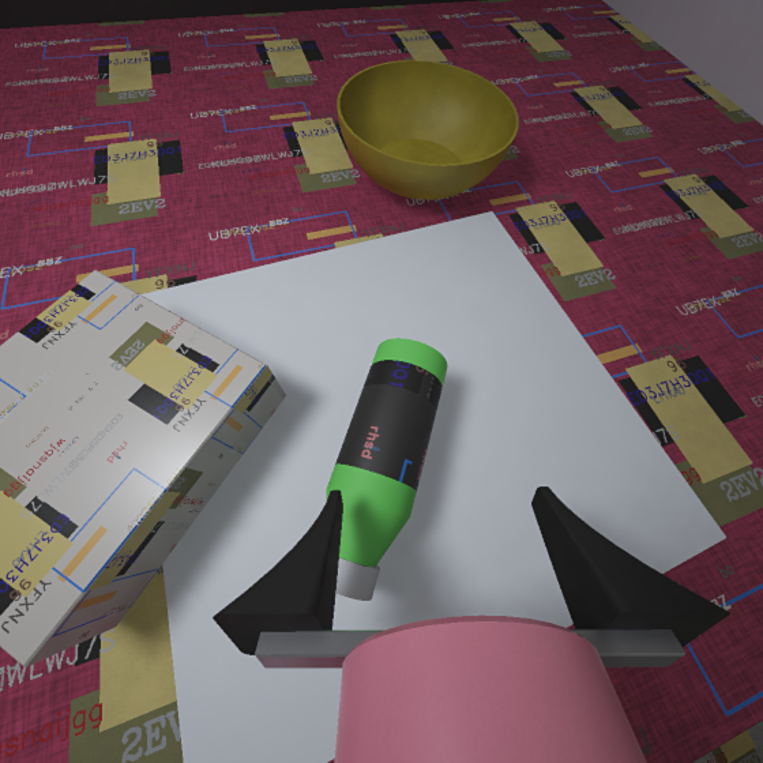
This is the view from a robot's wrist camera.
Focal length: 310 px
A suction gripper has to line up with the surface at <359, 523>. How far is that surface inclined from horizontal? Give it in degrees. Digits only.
22
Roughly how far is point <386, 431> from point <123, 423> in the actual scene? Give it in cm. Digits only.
12.6
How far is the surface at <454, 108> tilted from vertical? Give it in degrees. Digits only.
31
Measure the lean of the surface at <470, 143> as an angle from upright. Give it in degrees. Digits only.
46
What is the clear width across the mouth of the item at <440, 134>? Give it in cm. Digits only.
14.9
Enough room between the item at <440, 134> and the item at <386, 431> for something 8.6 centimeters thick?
yes
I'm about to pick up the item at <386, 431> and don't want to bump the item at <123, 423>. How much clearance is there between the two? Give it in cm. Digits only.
4.9
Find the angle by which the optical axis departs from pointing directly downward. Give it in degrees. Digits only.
24
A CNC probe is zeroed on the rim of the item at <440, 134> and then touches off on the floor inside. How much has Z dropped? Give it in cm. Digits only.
4.9
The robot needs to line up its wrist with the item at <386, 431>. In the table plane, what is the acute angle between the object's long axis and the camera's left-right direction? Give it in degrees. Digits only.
73
